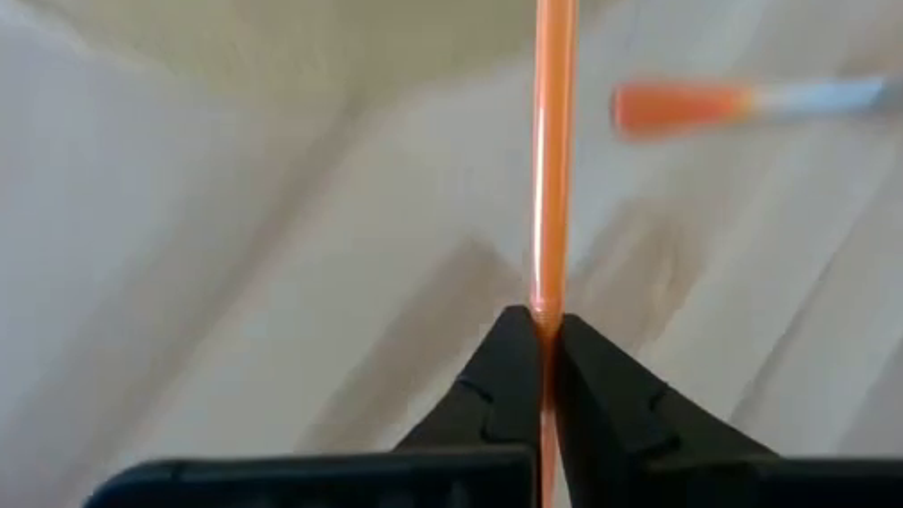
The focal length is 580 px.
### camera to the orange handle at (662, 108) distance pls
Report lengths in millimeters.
228 mm

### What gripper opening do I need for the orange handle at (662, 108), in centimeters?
1.9 cm

